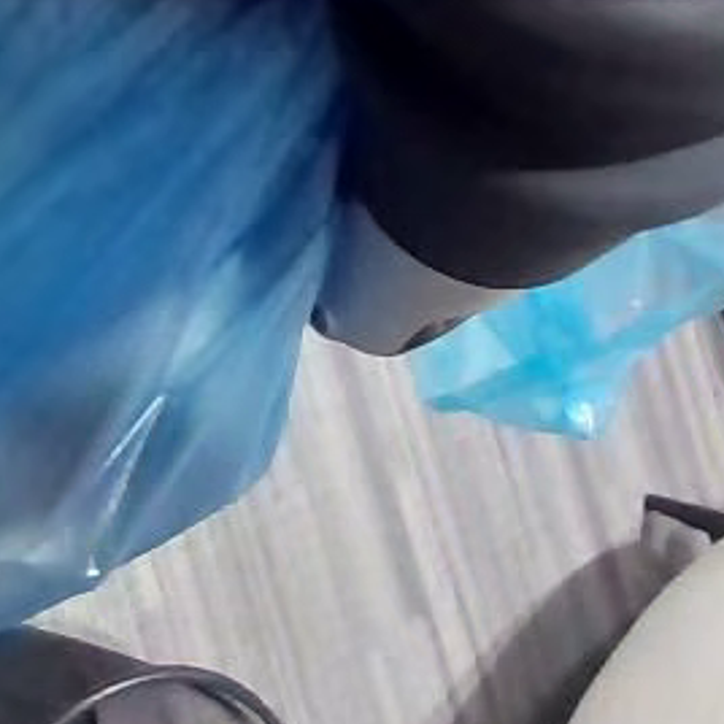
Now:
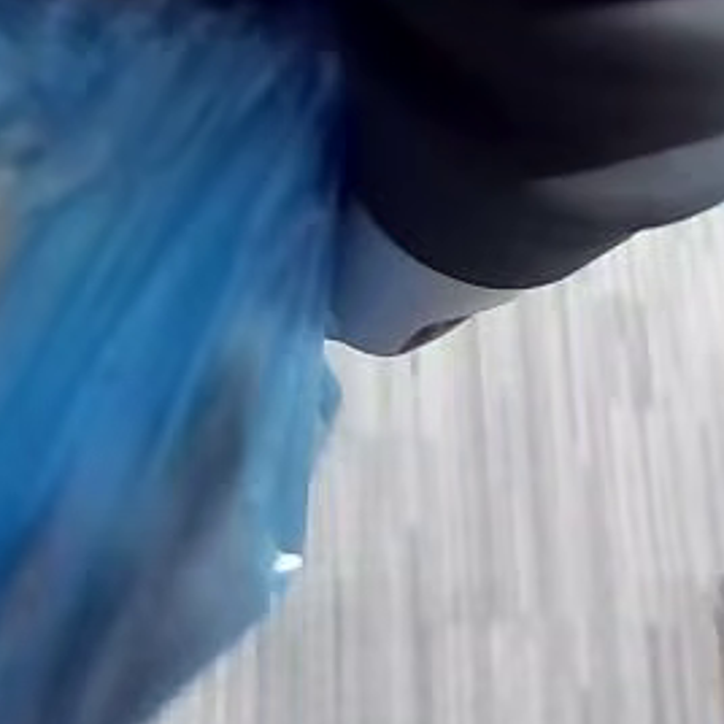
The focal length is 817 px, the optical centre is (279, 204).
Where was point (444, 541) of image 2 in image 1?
hidden
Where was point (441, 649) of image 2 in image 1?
hidden
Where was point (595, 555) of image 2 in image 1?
hidden
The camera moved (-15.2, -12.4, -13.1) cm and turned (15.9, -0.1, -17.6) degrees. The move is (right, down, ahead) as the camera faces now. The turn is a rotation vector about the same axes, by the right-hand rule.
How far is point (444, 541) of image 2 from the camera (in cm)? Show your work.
Same point in image 1: hidden, so can't triangulate
Depth by eye ≈ 94.0 cm
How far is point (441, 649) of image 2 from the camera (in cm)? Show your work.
Same point in image 1: hidden, so can't triangulate
Depth by eye ≈ 90.9 cm
